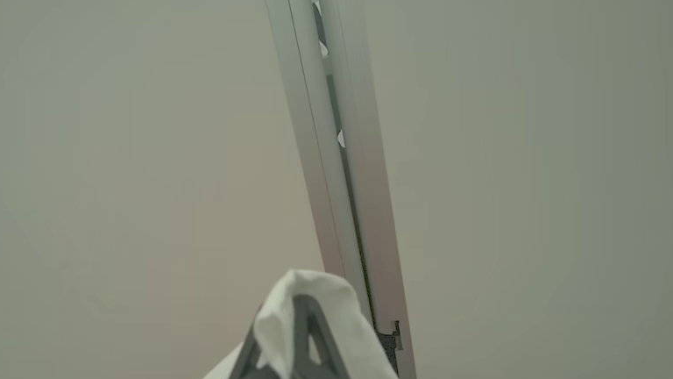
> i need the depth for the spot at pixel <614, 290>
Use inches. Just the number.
15.3
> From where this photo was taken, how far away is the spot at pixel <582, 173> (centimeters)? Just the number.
37.8
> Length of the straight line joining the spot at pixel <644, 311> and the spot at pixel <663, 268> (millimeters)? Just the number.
41
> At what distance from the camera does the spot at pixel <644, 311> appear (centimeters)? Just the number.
38.7
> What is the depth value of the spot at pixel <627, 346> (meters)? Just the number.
0.396
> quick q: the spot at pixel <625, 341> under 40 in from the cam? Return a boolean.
True
